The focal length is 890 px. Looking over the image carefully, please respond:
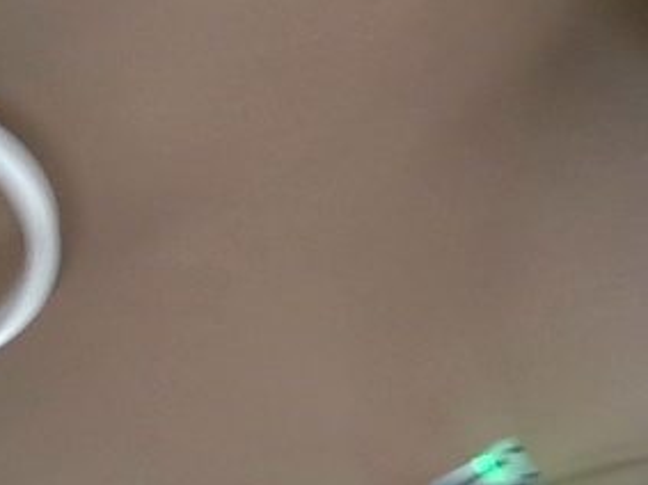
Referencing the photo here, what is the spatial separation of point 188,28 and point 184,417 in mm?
258

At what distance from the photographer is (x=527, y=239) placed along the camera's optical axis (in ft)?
1.908

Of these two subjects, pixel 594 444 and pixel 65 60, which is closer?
pixel 65 60

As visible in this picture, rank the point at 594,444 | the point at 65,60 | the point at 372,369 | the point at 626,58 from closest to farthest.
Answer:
the point at 65,60, the point at 626,58, the point at 372,369, the point at 594,444

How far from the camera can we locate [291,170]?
510 millimetres

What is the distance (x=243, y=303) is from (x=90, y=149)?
137mm

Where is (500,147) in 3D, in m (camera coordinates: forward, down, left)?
(0.540, -0.058, -0.107)

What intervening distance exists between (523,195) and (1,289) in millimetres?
320

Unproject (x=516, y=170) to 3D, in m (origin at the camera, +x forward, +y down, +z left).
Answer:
(0.552, -0.045, -0.120)

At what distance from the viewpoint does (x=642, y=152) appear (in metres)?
0.571

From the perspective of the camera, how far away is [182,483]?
1.993 ft

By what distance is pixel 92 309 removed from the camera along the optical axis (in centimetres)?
52.1

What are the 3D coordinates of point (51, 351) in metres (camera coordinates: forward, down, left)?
(0.527, 0.065, 0.162)

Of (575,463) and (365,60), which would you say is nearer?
(365,60)

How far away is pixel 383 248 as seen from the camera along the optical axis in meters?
0.554

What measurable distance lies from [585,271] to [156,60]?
0.326 metres

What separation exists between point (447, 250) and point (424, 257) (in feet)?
0.051

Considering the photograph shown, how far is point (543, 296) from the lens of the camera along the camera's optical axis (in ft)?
2.003

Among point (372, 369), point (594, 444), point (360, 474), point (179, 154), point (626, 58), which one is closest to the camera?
point (179, 154)

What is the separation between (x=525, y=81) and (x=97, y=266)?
0.889 ft

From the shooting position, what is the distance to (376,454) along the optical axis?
644 mm

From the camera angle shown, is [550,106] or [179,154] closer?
[179,154]

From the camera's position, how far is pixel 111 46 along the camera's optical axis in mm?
447
